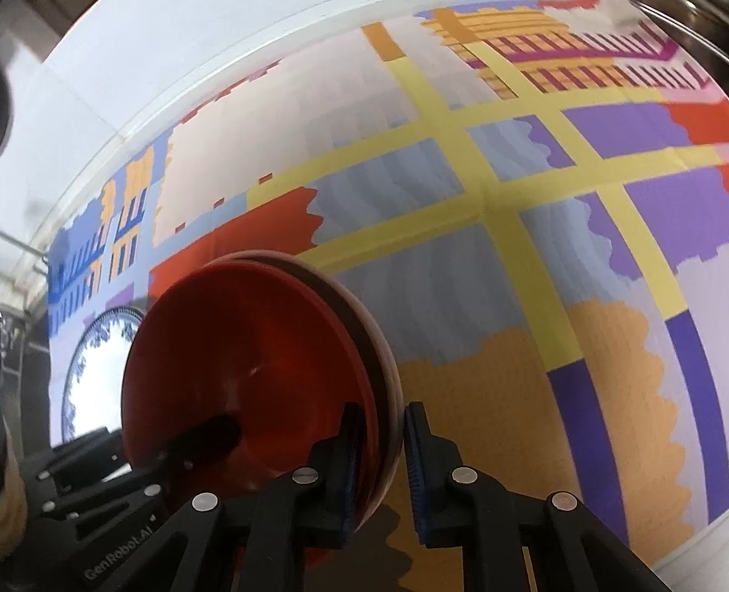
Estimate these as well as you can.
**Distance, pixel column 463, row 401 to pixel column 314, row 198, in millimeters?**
Estimated: 172 millimeters.

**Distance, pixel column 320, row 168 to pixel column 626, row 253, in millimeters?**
Estimated: 226 millimeters.

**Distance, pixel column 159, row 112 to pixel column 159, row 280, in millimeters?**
Estimated: 266 millimeters.

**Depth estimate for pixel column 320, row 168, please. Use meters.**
It's roughly 0.249 meters from the lens.

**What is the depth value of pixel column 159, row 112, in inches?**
Close to 13.4 inches.

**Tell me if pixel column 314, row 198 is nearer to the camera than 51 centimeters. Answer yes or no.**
Yes.

